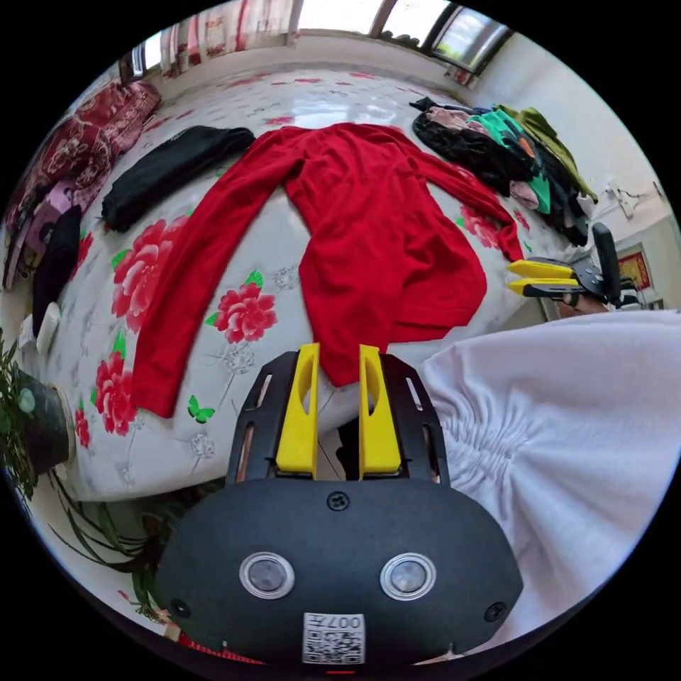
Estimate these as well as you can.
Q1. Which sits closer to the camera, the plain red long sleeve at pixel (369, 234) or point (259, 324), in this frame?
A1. Point (259, 324), it seems.

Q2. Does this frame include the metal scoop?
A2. no

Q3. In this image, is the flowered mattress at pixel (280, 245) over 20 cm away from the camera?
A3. yes

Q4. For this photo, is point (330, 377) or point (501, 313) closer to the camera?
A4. Closer: point (330, 377)

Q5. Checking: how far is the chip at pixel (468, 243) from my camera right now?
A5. I can't answer that: there isn't a chip in the photo.

